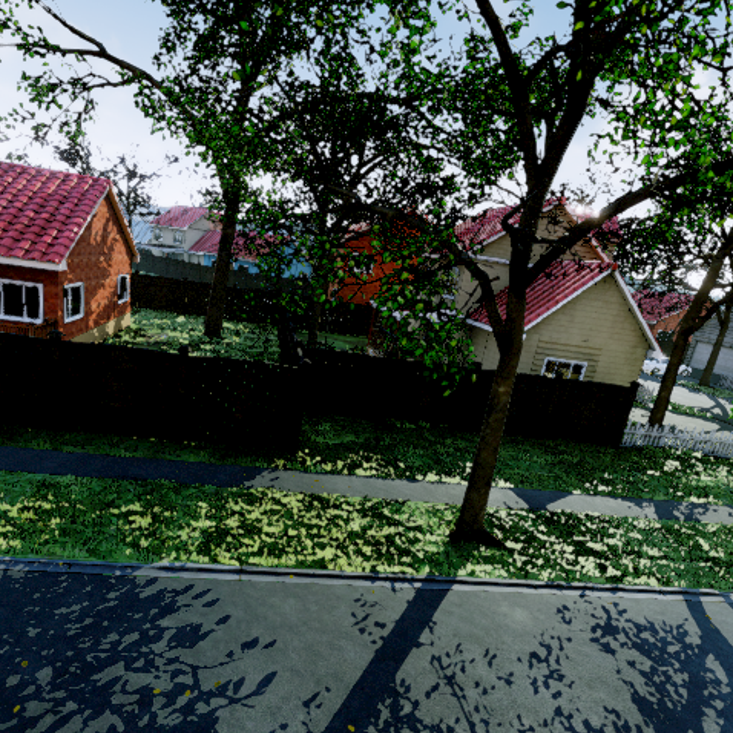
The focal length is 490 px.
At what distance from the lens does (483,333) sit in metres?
25.0

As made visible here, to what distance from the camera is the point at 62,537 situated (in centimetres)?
813

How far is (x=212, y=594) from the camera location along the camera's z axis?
7499 millimetres

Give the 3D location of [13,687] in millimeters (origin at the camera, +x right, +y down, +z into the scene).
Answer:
(-4233, 3850, 5253)

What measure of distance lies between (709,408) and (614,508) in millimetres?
23147

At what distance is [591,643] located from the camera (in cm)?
809

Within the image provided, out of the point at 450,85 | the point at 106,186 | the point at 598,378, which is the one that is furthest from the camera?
the point at 598,378

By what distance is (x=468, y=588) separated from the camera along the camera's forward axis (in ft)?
29.5

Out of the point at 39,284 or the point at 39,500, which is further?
the point at 39,284

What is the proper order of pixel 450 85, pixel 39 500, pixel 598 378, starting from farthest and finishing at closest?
pixel 598 378, pixel 450 85, pixel 39 500

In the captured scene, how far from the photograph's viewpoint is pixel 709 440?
19.7 m

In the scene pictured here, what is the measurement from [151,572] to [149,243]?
80.8 m

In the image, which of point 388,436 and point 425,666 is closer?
point 425,666

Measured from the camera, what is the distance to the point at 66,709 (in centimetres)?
514

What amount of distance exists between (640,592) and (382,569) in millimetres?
5290

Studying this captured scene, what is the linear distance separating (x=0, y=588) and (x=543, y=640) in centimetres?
857

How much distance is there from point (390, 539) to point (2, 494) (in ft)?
25.5

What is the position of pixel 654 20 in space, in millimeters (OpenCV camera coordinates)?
(2920, -3515, 5625)

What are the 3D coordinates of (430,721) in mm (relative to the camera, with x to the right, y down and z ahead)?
(804, 4545, 5986)

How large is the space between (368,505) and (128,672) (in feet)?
20.6

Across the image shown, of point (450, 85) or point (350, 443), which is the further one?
point (350, 443)

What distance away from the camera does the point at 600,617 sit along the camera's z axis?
8850mm

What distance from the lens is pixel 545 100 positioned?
1040 cm
